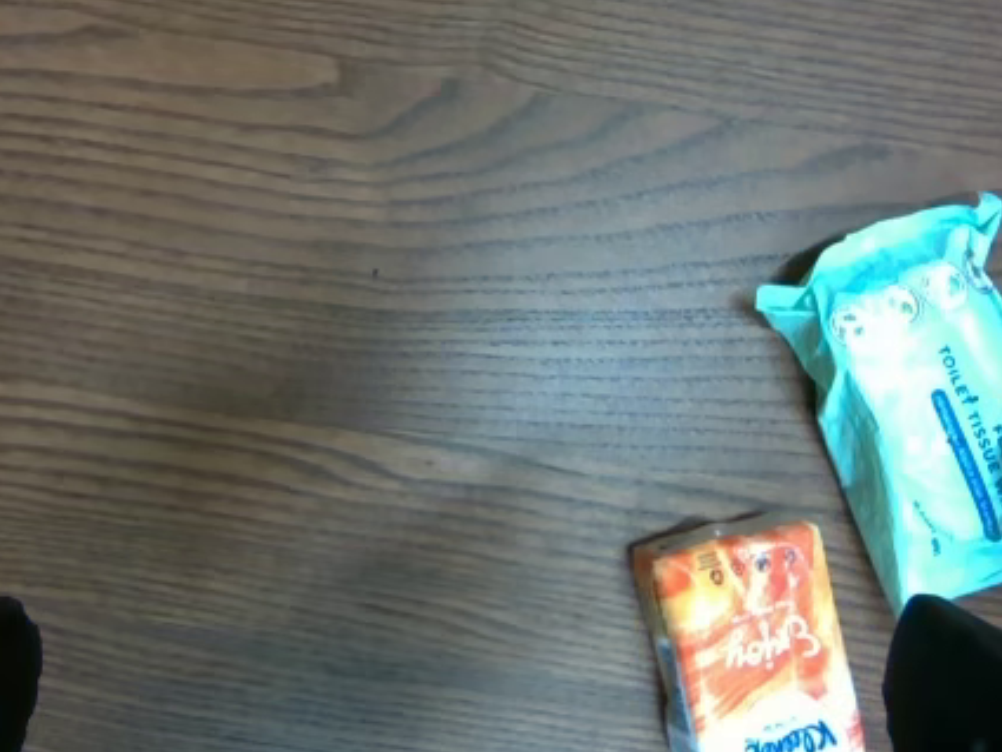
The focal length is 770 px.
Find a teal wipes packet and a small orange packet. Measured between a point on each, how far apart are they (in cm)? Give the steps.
Teal wipes packet: at (941, 397), depth ~ 22.6 cm
Small orange packet: at (732, 578), depth ~ 22.3 cm
Difference in the image plane ~ 8.3 cm
Depth difference = 22.6 - 22.3 = 0.3 cm
Straight-line distance = sqrt(difference in the image plane**2 + depth difference**2) = sqrt(8.3**2 + 0.3**2) = 8.3 cm
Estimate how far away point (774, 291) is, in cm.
24.5
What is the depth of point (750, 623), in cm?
22.1
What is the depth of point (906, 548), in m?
0.23
